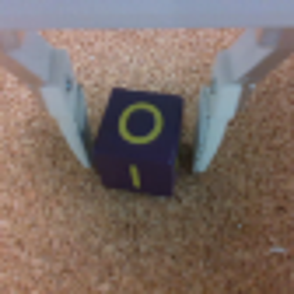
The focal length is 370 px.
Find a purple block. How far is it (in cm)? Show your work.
Position in the image: (134, 148)
Endpoints: (100, 136), (176, 146)
Size in pixels = √((176 - 100)² + (146 - 136)²) = 77 px
Physical size ≈ 3.6 cm
Distance = focal length × physical size / size in pixels = 370 × 3.6 / 77 = 17.3 cm
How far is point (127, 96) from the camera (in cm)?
16.0
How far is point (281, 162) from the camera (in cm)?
18.2
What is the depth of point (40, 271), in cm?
16.2
